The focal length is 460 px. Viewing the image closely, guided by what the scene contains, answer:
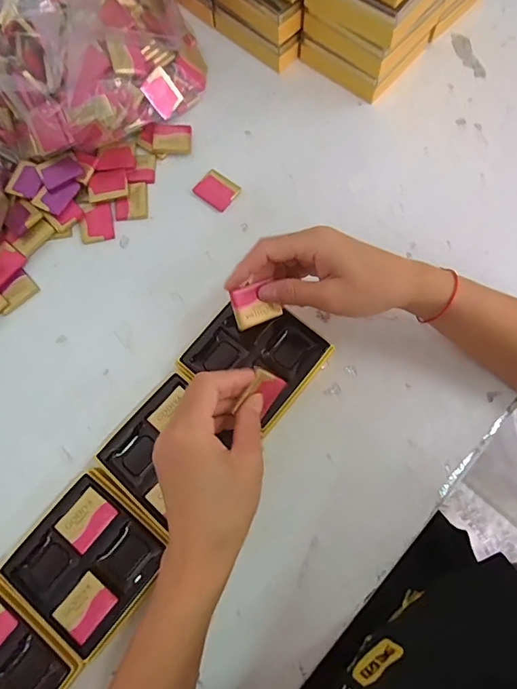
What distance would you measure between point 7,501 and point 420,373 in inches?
14.55

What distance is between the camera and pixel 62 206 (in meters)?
0.46

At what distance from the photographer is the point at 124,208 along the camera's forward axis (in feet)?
1.52

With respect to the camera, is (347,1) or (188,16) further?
(188,16)

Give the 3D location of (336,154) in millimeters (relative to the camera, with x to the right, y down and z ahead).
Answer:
(81, -198, 482)

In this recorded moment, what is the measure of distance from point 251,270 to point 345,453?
172mm

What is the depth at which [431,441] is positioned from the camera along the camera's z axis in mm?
391

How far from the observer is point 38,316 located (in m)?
0.44

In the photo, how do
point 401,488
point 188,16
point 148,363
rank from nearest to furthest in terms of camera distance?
1. point 401,488
2. point 148,363
3. point 188,16

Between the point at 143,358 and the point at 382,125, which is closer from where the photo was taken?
the point at 143,358

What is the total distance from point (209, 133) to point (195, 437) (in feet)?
1.14

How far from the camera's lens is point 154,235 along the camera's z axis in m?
0.46

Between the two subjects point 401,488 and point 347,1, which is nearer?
point 401,488

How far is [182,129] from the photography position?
19.08 inches

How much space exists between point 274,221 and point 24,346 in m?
0.27

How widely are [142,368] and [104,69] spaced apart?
28.5 cm

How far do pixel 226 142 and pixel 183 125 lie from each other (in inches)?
1.88

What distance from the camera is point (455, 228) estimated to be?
1.472 feet

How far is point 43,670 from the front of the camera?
334 mm

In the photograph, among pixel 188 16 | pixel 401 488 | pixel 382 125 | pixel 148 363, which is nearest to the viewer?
pixel 401 488

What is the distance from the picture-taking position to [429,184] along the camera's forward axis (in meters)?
0.46

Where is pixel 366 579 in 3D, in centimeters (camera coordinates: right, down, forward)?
(8.4, 18.3, 36.0)

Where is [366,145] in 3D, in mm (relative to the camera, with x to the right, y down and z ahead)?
(112, -208, 483)
